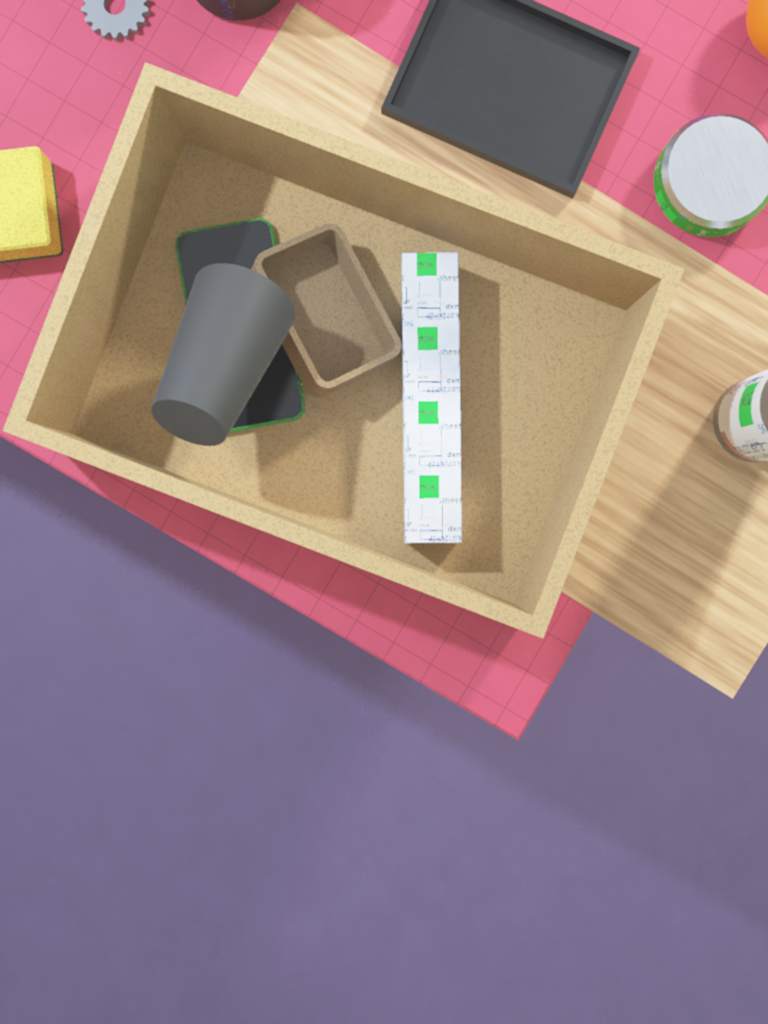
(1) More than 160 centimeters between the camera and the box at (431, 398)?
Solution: No.
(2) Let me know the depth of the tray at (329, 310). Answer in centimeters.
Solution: 88.6
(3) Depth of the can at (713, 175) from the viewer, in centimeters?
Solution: 86.7
